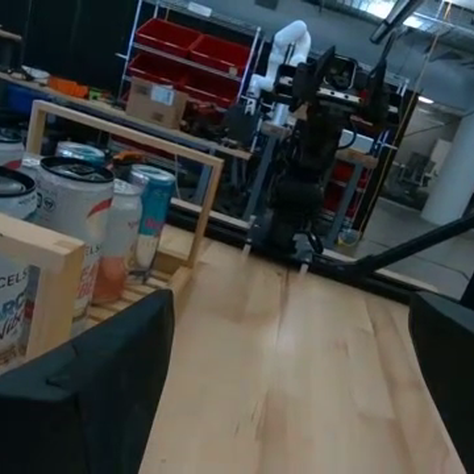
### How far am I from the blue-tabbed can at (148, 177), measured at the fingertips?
40.1 centimetres

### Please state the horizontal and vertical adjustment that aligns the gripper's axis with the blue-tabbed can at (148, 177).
14.0 centimetres to the left; 4.0 centimetres down

